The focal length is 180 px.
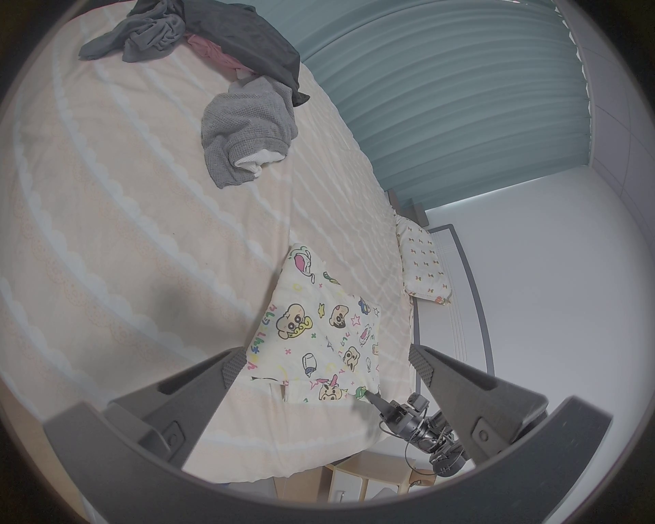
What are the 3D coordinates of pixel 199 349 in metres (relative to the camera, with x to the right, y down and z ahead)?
(-0.129, 0.089, 0.145)

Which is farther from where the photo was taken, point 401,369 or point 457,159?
point 457,159

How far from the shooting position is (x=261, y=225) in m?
0.255

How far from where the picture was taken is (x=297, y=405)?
0.220 meters

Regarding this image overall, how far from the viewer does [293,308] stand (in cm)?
21.6

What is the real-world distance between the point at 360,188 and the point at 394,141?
89.6 centimetres

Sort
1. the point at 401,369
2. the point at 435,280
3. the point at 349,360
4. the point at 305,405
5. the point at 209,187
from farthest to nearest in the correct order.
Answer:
the point at 435,280 > the point at 401,369 > the point at 349,360 > the point at 305,405 > the point at 209,187

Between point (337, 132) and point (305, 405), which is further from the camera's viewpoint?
point (337, 132)

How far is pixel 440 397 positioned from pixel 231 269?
0.226 m

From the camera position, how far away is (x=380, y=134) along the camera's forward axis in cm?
118.7

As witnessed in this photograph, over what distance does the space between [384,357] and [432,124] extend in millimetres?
1581

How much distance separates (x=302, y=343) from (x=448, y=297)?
3.848 feet

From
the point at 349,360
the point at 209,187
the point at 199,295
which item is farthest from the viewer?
the point at 349,360

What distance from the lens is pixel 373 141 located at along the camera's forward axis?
1.246 metres

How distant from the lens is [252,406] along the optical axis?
0.551 ft

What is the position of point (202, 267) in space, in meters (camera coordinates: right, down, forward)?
(-0.137, 0.006, 0.171)

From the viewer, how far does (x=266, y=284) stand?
23.7 centimetres

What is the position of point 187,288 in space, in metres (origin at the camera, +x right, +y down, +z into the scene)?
(-0.142, 0.027, 0.153)

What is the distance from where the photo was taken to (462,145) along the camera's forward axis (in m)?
1.066

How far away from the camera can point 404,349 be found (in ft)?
2.430

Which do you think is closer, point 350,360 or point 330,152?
point 350,360

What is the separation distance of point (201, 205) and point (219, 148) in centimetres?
8.5

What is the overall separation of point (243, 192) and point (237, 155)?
0.057 meters
